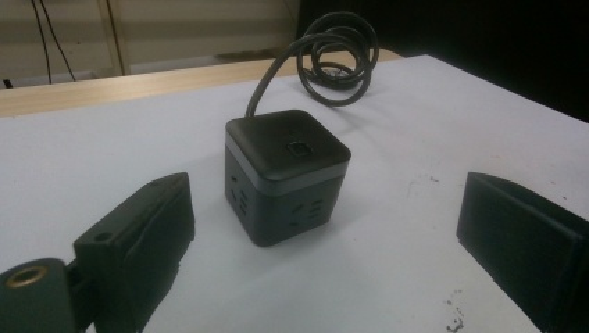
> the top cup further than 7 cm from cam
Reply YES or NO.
not in the image
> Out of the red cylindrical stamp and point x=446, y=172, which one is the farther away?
not in view
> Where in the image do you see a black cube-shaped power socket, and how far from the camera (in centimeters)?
x=286, y=174, 15.3 cm
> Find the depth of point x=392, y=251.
19.4 cm
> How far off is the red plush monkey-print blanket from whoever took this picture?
not found
